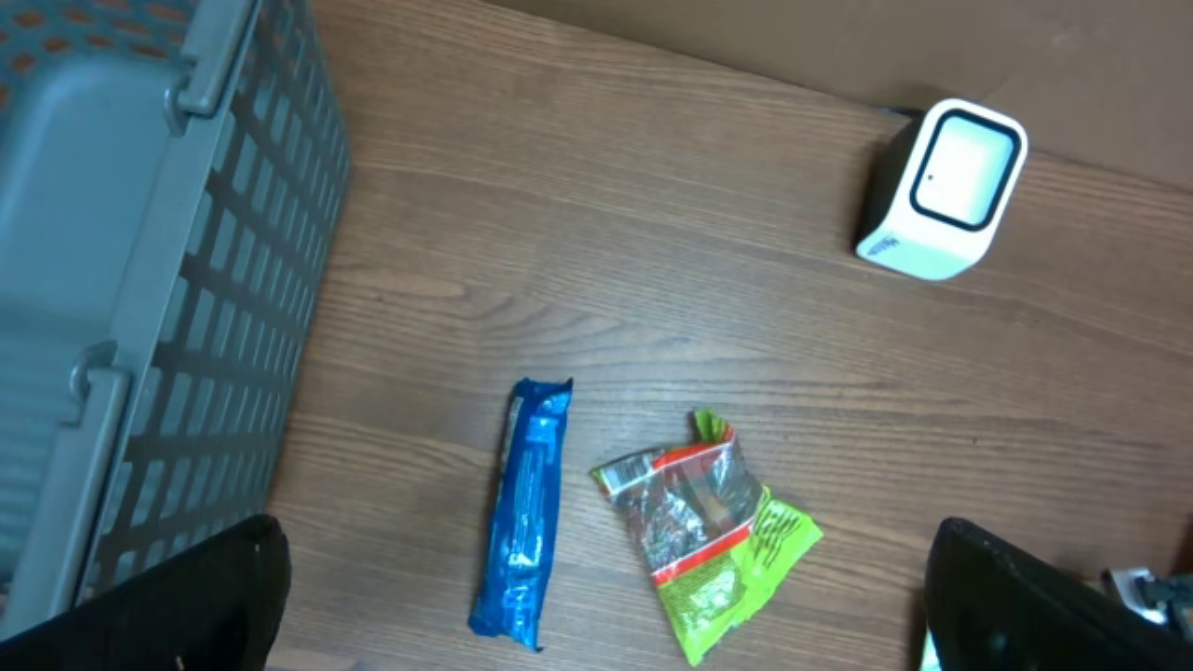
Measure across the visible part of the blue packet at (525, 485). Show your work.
Real size ≈ 17.3 cm
Endpoints: (504, 632), (540, 383)
Size in pixels = sqrt((540 - 504)^2 + (632 - 383)^2) = 252 px
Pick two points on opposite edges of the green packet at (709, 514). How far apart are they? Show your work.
Real size ≈ 14.5 cm
Endpoints: (672, 447), (760, 607)
Size in pixels = sqrt((760 - 672)^2 + (607 - 447)^2) = 183 px
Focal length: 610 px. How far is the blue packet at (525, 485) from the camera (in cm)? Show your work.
Depth = focal length * real size / size in pixels = 610 * 17.3 / 252 = 41.9 cm
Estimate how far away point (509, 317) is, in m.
0.487
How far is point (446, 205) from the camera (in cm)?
49.6
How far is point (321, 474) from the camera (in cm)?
44.8
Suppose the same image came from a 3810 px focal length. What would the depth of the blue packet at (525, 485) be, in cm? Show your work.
Depth = focal length * real size / size in pixels = 3810 * 17.3 / 252 = 261.6 cm
